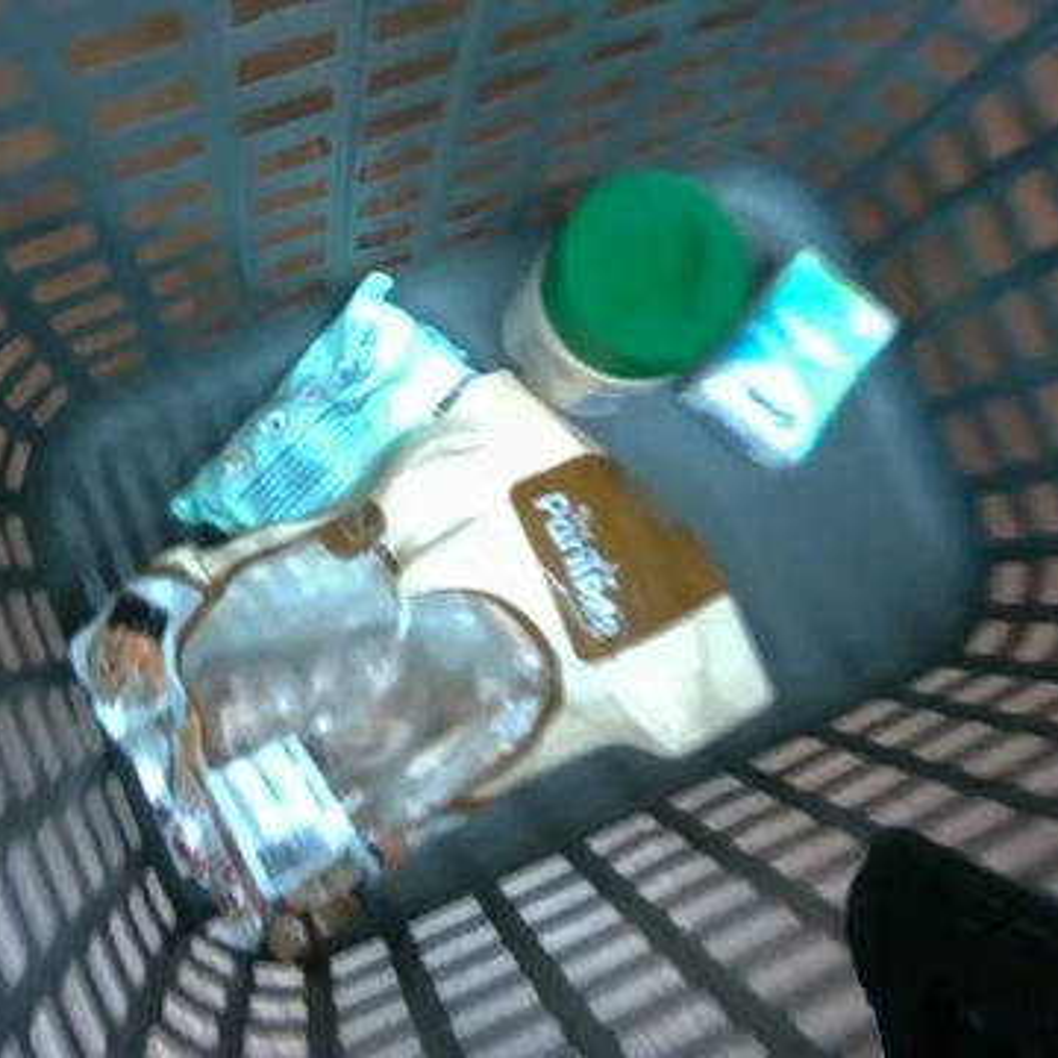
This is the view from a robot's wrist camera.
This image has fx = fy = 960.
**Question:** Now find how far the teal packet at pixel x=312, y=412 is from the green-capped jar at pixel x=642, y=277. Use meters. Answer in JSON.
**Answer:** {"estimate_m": 0.125}

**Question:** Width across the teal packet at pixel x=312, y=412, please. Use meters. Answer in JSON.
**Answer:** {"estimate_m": 0.047}

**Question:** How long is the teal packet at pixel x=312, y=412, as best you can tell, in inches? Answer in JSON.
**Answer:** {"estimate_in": 4.4}

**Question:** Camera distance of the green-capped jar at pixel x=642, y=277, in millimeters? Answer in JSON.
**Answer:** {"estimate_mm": 322}

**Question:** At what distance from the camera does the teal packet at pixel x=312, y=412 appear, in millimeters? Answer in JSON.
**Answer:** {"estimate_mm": 353}

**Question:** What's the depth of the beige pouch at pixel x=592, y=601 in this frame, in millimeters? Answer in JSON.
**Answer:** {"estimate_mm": 328}

